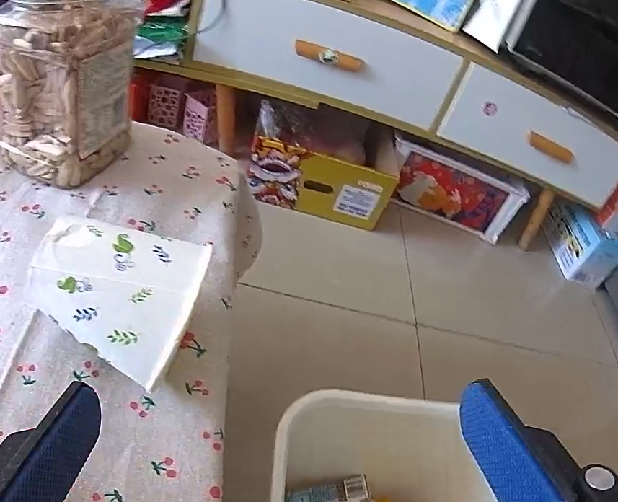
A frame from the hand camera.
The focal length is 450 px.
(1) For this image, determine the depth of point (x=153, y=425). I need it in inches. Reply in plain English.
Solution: In this image, the depth of point (x=153, y=425) is roughly 7.9 inches.
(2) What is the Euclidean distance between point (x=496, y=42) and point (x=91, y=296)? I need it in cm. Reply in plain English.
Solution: The estimated distance from point (x=91, y=296) to point (x=496, y=42) is 76.6 centimeters.
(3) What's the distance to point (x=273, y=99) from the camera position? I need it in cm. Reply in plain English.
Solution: Measured from the camera, point (x=273, y=99) is 85.8 centimeters away.
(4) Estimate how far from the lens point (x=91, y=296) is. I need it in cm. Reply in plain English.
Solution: Point (x=91, y=296) is at a depth of 18.8 centimeters.
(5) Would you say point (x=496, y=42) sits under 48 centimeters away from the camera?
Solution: no
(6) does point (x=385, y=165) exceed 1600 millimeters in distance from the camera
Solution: no
